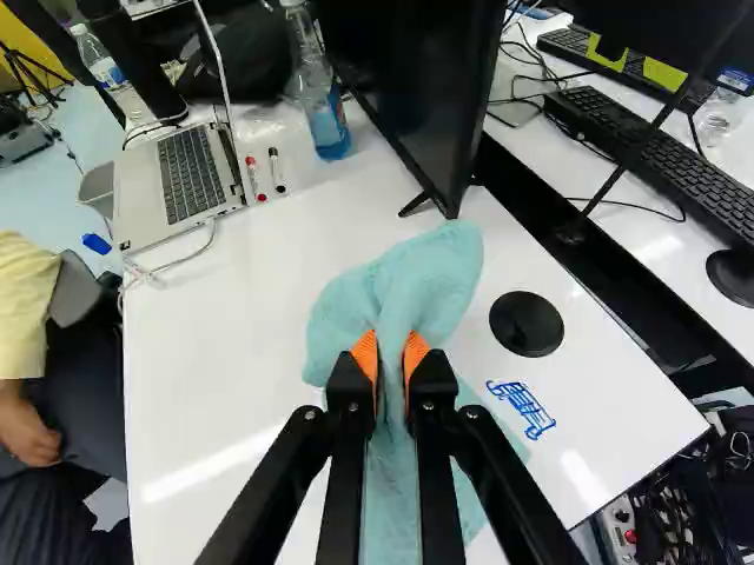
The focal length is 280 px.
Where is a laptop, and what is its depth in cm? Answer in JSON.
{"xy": [179, 179], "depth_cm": 52.0}
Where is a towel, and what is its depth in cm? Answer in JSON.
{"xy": [362, 300], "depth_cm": 20.1}
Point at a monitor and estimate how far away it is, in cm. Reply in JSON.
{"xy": [415, 59], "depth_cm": 29.1}
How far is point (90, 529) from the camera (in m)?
0.552
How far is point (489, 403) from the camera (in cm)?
31.1
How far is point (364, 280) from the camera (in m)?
0.205
